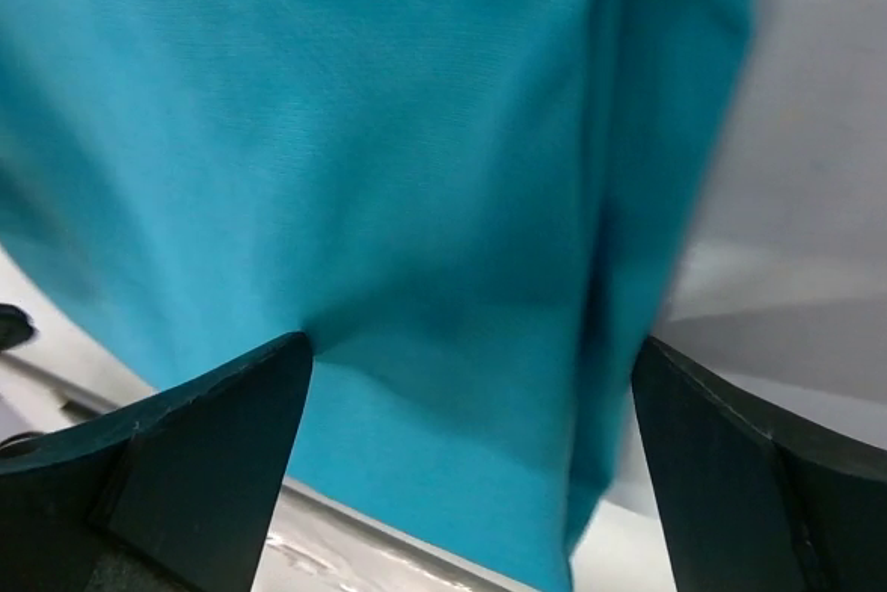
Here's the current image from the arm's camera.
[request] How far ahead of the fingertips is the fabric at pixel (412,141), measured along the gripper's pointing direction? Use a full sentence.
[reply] The gripper's remaining advance to be level with the fabric at pixel (412,141) is 12 mm.
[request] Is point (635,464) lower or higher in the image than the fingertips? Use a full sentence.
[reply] In the image, point (635,464) appears lower than the fingertips.
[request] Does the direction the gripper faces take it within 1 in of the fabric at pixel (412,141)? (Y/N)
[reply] N
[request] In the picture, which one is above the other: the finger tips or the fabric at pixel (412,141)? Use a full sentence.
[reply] The fabric at pixel (412,141) appears above the finger tips in the picture.
